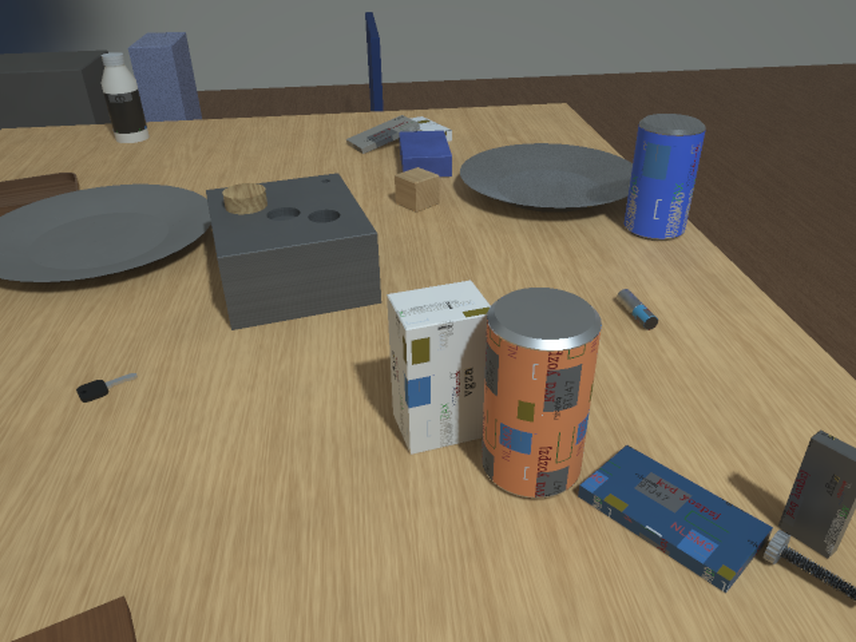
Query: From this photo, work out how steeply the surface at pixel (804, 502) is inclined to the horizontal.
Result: 90°.
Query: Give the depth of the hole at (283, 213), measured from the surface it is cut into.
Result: 0.9 cm.
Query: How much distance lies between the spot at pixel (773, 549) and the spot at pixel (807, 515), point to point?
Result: 3.2 cm.
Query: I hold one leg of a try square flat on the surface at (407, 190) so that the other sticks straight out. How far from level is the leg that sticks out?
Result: 0°.
